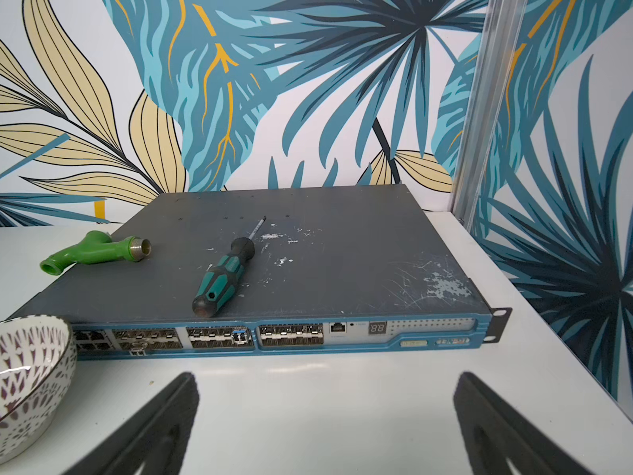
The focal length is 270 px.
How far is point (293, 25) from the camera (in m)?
0.390
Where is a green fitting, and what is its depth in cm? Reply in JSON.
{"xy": [94, 249], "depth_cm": 30.4}
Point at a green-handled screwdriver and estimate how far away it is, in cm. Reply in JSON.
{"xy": [216, 292], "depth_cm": 23.0}
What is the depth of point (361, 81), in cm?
42.4
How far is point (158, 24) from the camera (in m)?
0.384
